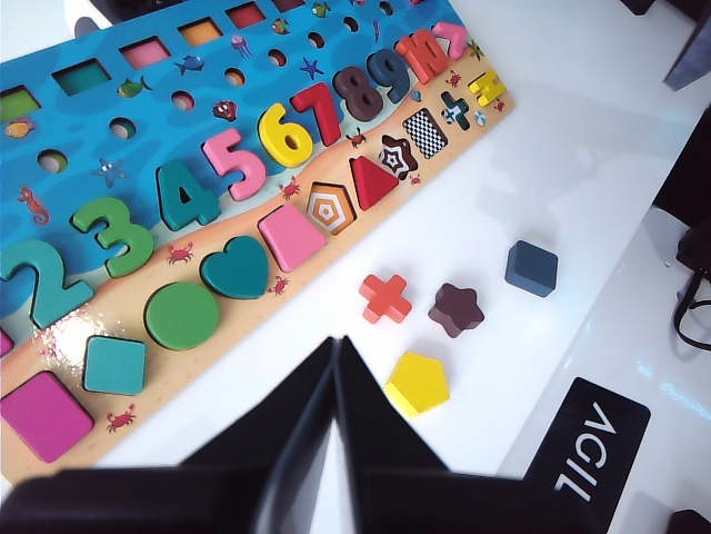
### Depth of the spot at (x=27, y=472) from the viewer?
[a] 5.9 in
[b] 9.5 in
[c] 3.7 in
b

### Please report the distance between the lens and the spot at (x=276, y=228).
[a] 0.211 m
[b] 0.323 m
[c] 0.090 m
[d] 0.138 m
b

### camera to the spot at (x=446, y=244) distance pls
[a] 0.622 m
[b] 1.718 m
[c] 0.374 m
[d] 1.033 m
c

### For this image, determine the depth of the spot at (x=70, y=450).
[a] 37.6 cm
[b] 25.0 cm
b

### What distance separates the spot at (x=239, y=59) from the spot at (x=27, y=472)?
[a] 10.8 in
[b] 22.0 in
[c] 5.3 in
a

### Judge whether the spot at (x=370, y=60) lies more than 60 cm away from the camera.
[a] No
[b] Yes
a

